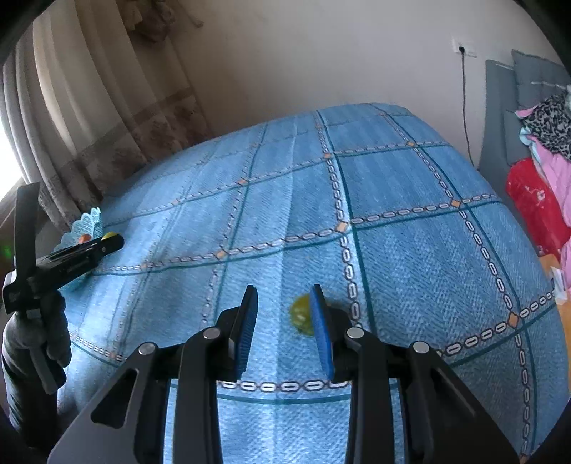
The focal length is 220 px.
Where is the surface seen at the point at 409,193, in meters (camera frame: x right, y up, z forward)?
(0.130, 0.043, 0.198)

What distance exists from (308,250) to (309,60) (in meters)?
1.063

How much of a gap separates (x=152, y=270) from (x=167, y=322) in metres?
0.087

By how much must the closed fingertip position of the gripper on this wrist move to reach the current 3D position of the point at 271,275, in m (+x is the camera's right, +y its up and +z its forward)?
(-0.011, 0.003, 0.060)

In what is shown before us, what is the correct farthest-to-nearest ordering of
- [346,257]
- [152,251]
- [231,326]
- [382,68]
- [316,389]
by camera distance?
[382,68], [152,251], [346,257], [316,389], [231,326]

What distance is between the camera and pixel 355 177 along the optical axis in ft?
0.785

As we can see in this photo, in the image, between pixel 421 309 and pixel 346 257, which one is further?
pixel 346 257

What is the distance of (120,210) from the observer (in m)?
0.401

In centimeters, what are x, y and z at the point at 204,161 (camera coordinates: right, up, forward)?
(-16.2, 15.4, 41.7)

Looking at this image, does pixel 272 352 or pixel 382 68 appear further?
pixel 382 68

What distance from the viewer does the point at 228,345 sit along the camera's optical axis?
75 mm

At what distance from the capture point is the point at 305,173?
27.4cm

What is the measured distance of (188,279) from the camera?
8.47 inches

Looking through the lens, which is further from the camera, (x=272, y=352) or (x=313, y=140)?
(x=313, y=140)

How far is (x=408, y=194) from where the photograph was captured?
198 mm

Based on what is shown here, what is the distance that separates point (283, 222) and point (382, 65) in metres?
1.099

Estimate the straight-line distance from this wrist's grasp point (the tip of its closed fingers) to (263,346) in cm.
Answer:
5.2

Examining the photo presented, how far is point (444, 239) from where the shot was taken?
0.151m

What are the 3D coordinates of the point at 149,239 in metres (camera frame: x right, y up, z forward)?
(-0.203, -0.006, 0.291)

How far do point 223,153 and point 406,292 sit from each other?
417mm

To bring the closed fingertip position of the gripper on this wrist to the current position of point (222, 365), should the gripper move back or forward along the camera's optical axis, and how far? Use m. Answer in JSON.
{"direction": "back", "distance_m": 0.063}

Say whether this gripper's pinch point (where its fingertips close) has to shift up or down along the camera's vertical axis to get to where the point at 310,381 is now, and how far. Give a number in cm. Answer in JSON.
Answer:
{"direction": "down", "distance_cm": 5.9}

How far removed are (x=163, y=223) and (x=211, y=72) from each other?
101.9 centimetres

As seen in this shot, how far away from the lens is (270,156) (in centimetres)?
34.2

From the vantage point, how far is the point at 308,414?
0.345 feet

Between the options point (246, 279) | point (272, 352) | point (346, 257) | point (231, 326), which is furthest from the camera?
point (246, 279)

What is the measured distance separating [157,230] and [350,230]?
27.5 cm
